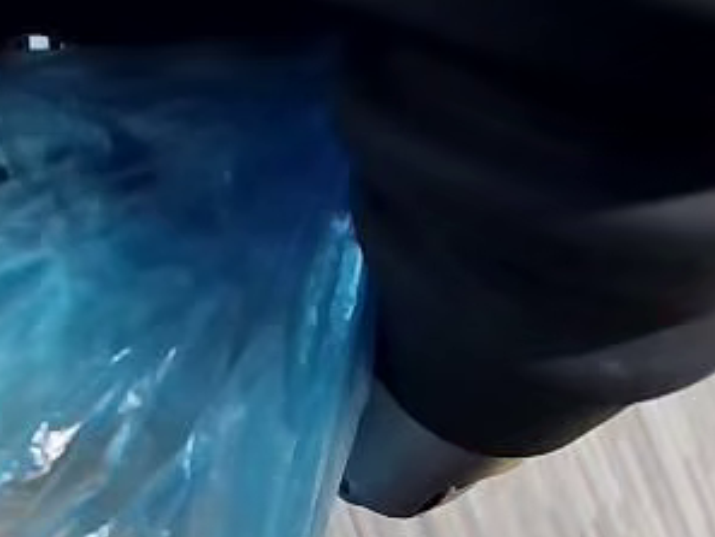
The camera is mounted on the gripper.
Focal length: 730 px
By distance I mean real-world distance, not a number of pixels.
**Let me check the distance from point (648,304) to point (612,384).**
14 millimeters.

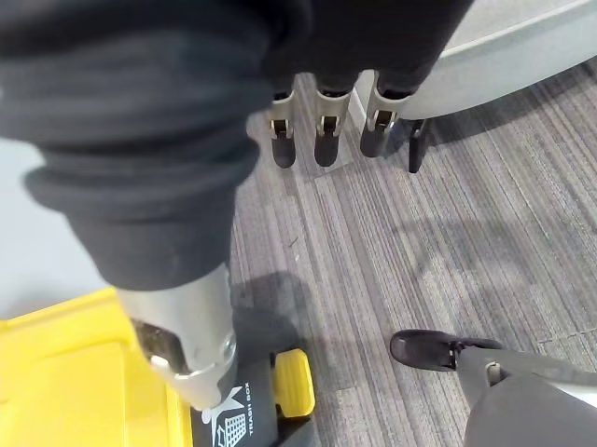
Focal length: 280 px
**Let me check the distance from point (469,89) to point (433,16).
A) 289 millimeters B) 406 millimeters**
B

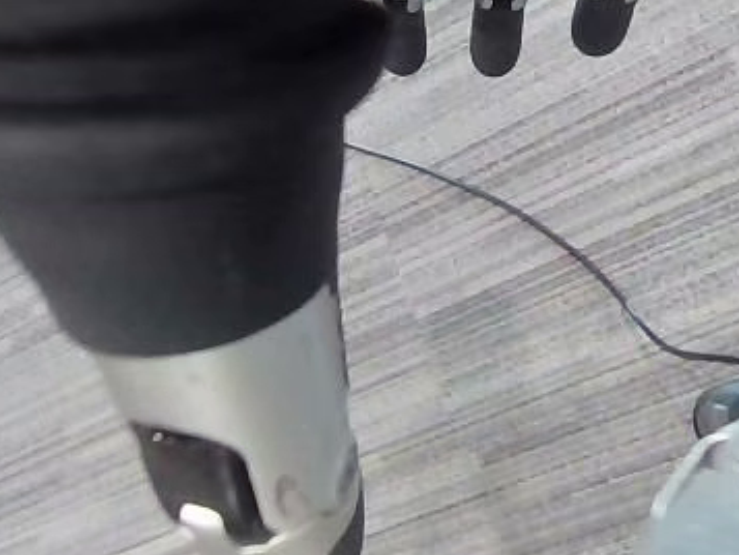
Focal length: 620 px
**Let me check the distance from point (21,315) to point (543,88).
A) 718 millimeters B) 391 millimeters**
A

